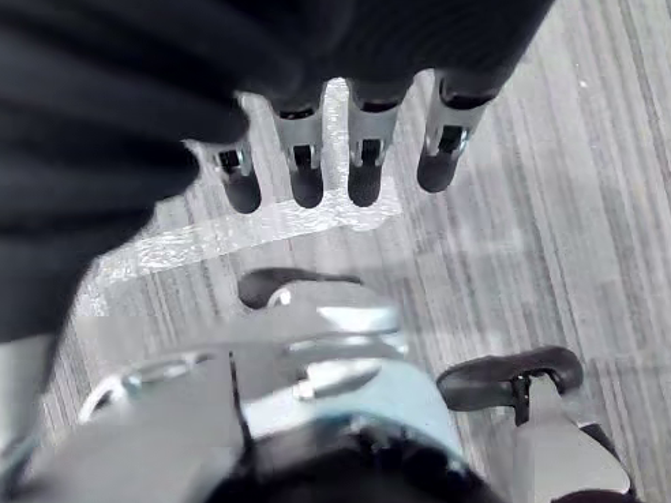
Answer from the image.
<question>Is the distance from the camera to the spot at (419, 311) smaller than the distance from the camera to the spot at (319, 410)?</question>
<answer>Nope</answer>
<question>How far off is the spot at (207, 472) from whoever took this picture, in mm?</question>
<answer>112</answer>
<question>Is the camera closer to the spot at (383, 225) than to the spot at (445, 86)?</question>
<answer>Nope</answer>
